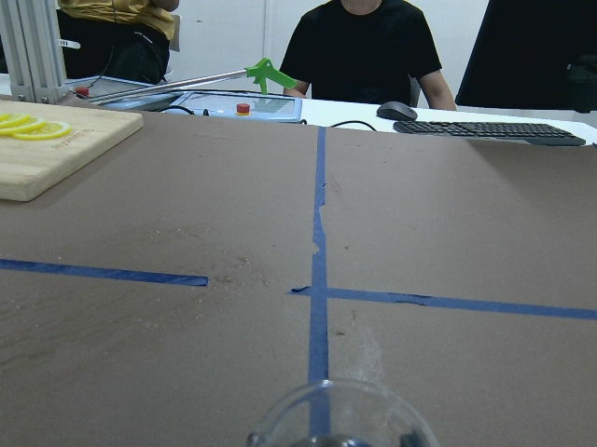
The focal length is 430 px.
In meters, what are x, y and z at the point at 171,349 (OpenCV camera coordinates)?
(-0.066, 0.066, 0.223)

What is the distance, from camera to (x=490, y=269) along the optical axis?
0.317 m

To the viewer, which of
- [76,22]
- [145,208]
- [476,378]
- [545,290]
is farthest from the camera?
[76,22]

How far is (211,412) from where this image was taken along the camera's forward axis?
0.629ft

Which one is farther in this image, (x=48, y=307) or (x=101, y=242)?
(x=101, y=242)

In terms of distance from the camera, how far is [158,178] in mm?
416

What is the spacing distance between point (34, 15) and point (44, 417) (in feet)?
1.820

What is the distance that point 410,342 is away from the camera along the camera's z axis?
242 mm

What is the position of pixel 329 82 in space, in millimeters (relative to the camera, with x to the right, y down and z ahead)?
(108, -502, 1548)

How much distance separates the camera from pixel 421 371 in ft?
0.732

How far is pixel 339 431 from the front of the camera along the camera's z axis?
18.5cm

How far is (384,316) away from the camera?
0.261m

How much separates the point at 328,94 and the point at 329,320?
141.9 centimetres

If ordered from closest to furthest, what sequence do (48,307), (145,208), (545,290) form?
(48,307) < (545,290) < (145,208)

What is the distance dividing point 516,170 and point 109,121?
49.0cm

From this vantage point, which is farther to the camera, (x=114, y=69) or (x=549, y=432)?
(x=114, y=69)

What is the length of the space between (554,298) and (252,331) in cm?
20.5

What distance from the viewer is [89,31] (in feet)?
4.952

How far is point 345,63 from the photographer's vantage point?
1.514 m

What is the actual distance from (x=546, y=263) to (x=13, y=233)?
39.7 cm

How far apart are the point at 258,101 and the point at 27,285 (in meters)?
0.884

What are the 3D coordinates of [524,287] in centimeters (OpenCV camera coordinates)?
(15.6, 4.5, 29.9)
